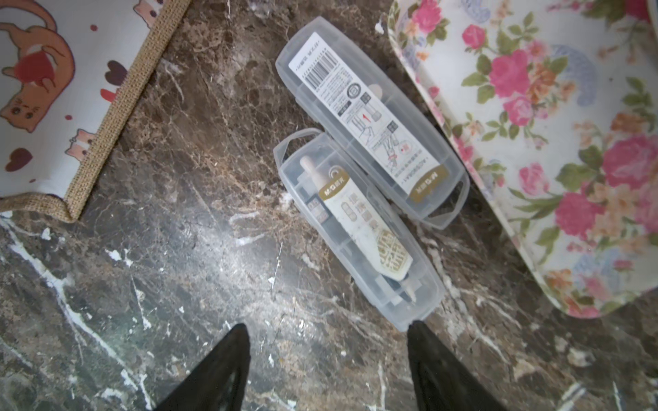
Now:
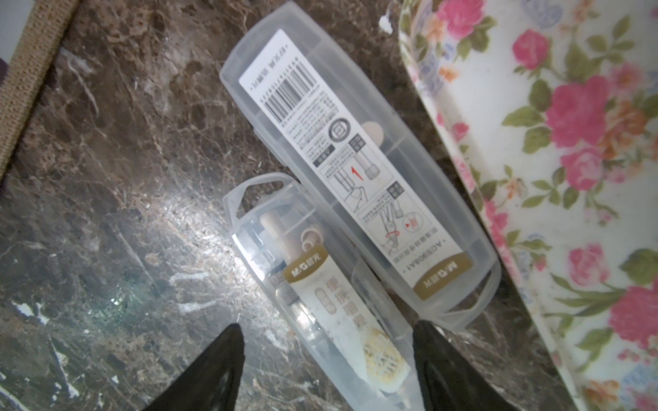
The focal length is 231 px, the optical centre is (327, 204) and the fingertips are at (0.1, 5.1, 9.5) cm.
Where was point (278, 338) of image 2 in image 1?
[312, 260]
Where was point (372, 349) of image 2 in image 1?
[384, 245]
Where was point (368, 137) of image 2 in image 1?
[372, 93]
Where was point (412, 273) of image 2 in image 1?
[408, 183]
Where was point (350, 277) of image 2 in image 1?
[365, 193]
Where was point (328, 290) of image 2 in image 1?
[350, 203]
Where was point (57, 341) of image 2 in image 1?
[137, 280]
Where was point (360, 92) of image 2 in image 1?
[366, 67]
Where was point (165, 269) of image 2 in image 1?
[226, 211]
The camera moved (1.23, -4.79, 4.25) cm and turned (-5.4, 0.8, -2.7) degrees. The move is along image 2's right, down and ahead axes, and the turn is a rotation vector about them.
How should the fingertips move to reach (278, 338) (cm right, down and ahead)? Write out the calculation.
Match in image 1: (312, 260)
Lens distortion: small
Without the rotation = (312, 260) rotated by (5.4, -0.8, 2.7) degrees = (307, 237)
Disparity in y = 237 - 338 = -101 px
Pixels from centre = 237 - 204 = 33 px
Depth = (focal length * move down - pixels from centre * move ahead) / disparity = (231 * (-4.79) - 33 * 4.25) / (-101) = (-1106.49 - 140.25) / (-101) = -1246.74 / (-101) = 12.3 cm
Right of the camera ~ -2.6 cm
Down from the camera ~ 6.6 cm
Offset = (right, down, depth) - fingertips = (-2.6, 6.6, 12.3) - (0.1, 5.1, 9.5) = (-2.7, 1.5, 2.8) cm
If I closed now, would that point be between the fingertips? no
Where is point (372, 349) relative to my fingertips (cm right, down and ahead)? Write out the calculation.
Match in image 1: (384, 245)
Lens distortion: small
Without the rotation = (384, 245) rotated by (5.4, -0.8, 2.7) degrees = (378, 225)
Disparity in y = 225 - 349 = -124 px
Pixels from centre = 225 - 204 = 21 px
Depth = (focal length * move down - pixels from centre * move ahead) / disparity = (231 * (-4.79) - 21 * 4.25) / (-124) = (-1106.49 - 89.25) / (-124) = -1195.74 / (-124) = 9.6 cm
Right of the camera ~ 1.9 cm
Down from the camera ~ 5.7 cm
Offset = (right, down, depth) - fingertips = (1.9, 5.7, 9.6) - (0.1, 5.1, 9.5) = (1.8, 0.6, 0.1) cm
If I closed now, would that point be between the fingertips? yes
